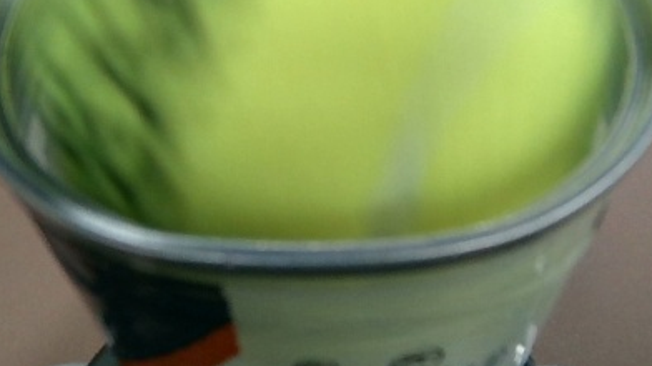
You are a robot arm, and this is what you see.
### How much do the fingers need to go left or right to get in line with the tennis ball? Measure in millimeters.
3 mm right.

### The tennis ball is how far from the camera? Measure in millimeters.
125 mm.

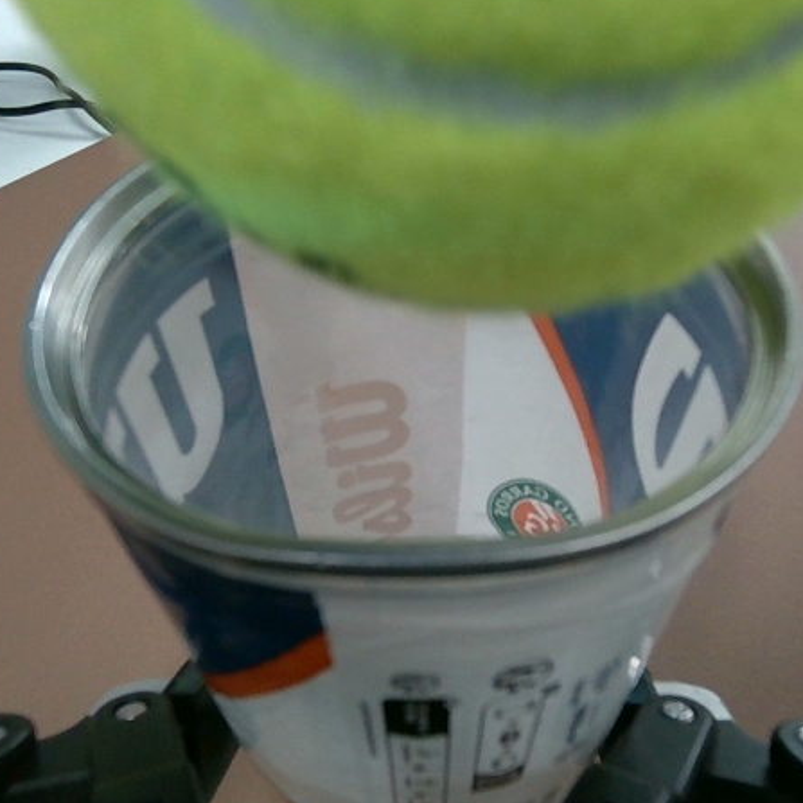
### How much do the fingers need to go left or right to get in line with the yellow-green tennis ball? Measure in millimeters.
19 mm right.

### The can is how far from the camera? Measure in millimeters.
77 mm.

